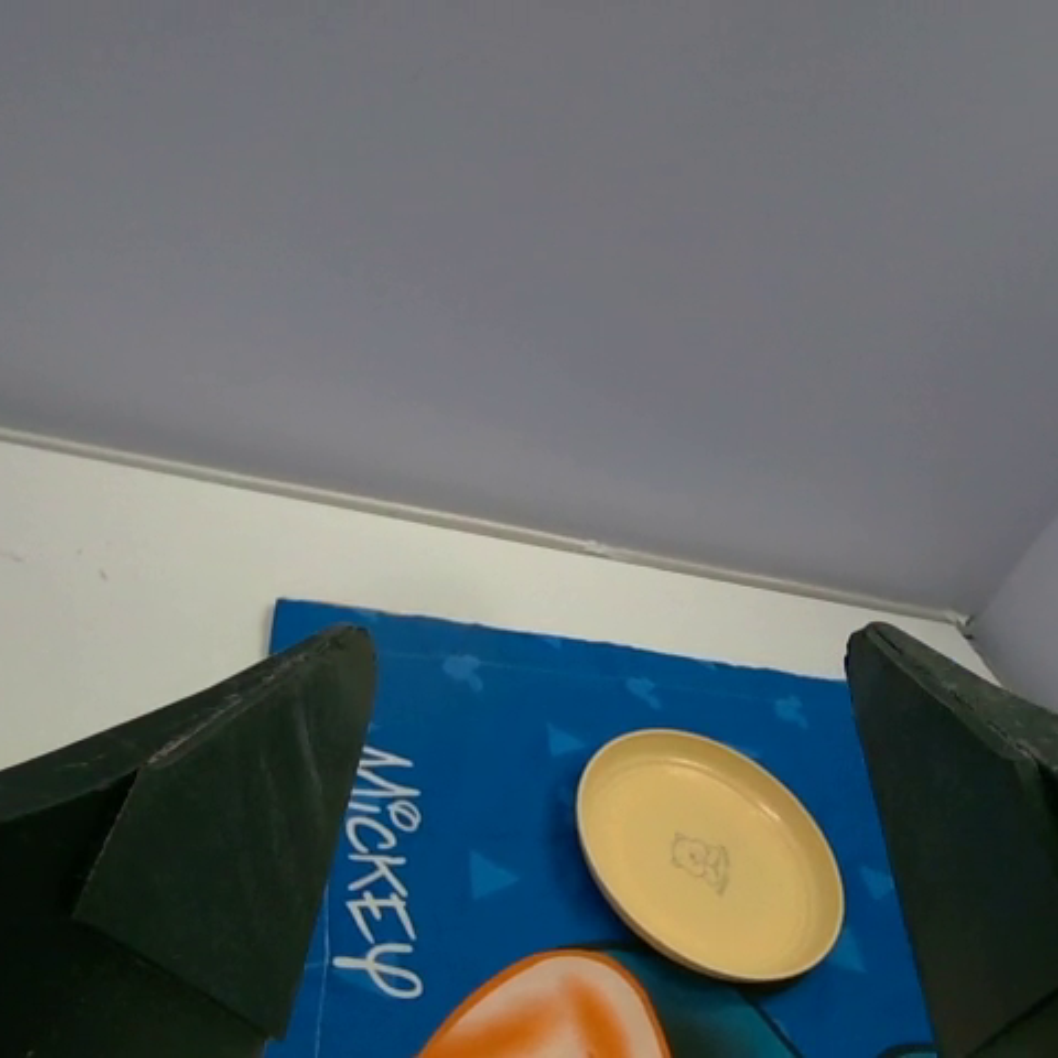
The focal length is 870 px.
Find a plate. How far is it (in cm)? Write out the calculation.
Pixel: (706, 854)
Edge pixels: (601, 749), (814, 963)
Apparent size = sqrt((814 - 601)^2 + (963 - 749)^2) = 302 px
Real size: about 19.7 cm
Depth = focal length * real size / apparent size = 870 * 19.7 / 302 = 56.8 cm
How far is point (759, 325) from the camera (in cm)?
79.4
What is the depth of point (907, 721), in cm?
12.0
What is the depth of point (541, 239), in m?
0.695
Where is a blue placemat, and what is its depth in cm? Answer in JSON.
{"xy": [459, 880], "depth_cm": 50.6}
